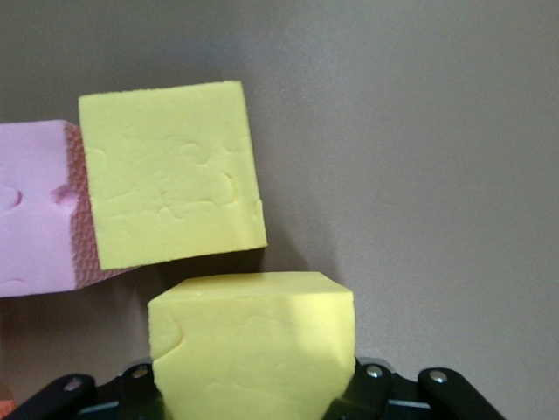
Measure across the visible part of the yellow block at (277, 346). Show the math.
Real size ≈ 6.2 cm
Edge pixels: (150, 346), (354, 346)
Apparent size = 354 - 150 = 204 px
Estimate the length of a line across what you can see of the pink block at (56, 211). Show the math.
Real size ≈ 5.9 cm
Edge pixels: (50, 120), (62, 291)
Apparent size = √((62 - 50)² + (291 - 120)²) = 171 px
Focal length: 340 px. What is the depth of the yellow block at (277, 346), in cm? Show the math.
Distance from the camera = focal length × real size / apparent size = 340 × 6.2 / 204 = 10.3 cm
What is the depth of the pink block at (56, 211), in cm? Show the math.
Distance from the camera = focal length × real size / apparent size = 340 × 5.9 / 171 = 11.7 cm
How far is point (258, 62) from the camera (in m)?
0.181
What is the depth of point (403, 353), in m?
0.179
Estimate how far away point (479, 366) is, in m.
0.181
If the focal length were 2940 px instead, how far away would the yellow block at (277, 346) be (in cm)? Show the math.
Distance from the camera = focal length × real size / apparent size = 2940 × 6.2 / 204 = 89.4 cm
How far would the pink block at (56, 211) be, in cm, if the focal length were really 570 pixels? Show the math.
Distance from the camera = focal length × real size / apparent size = 570 × 5.9 / 171 = 19.7 cm
